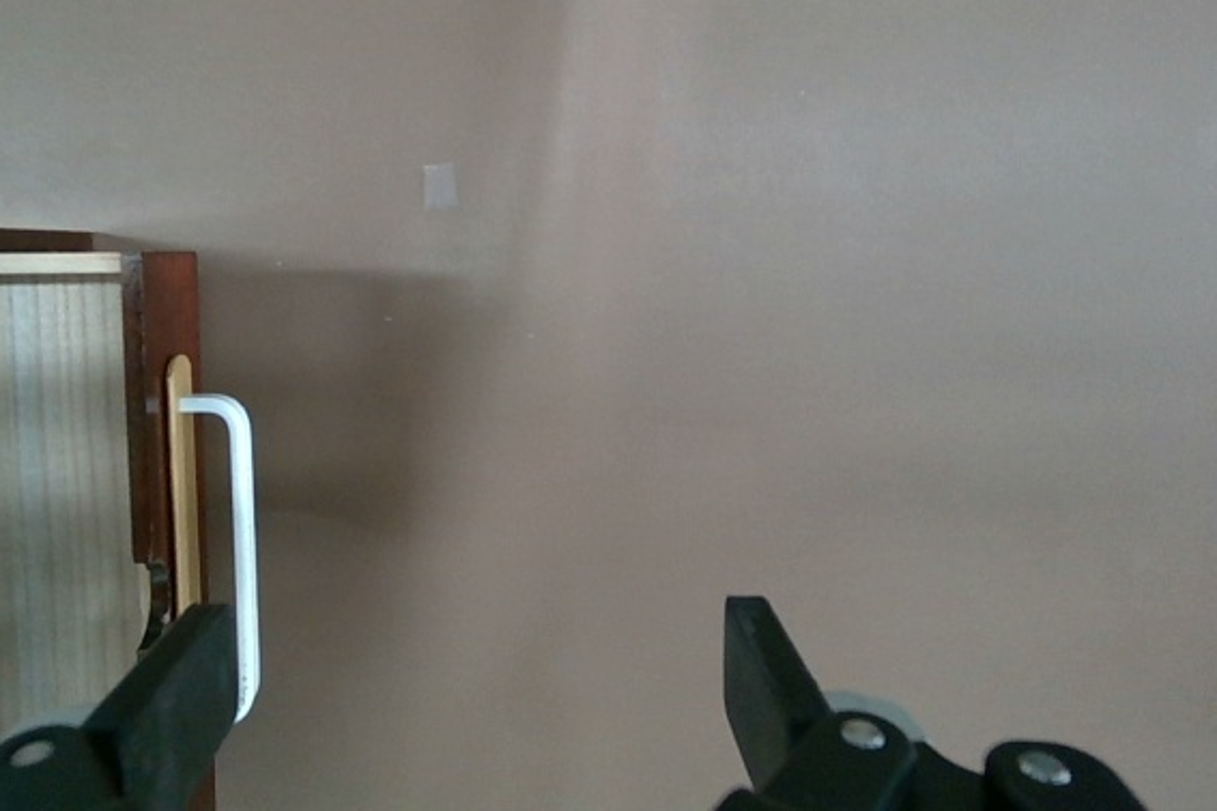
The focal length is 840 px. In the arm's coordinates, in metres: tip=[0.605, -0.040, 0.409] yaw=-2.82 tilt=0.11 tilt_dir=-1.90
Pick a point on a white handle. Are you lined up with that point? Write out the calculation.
White handle: at (244, 556)
Going straight down, the gripper lands at: (475, 335)
Gap right in the image ≈ -0.120 m
Gap up in the image ≈ -0.095 m
Image right, in the arm's axes = (cos(yaw), sin(yaw)) = (cos(-2.82), sin(-2.82)) = (-0.949, -0.316)
Image up, in the arm's axes = (-sin(yaw), cos(yaw)) = (0.316, -0.949)
Move = gap right · image right + gap up · image up = -0.120 · (-0.949, -0.316) + (-0.095) · (0.316, -0.949) = (0.084, 0.128) m
New position = tip + move = (0.605, -0.040) + (0.084, 0.128) = (0.689, 0.088) m
Length of the move = √(0.084² + 0.128²) = 0.153 m
Lined up (within 0.02 m)? 0.153 ≥ 0.02, so no
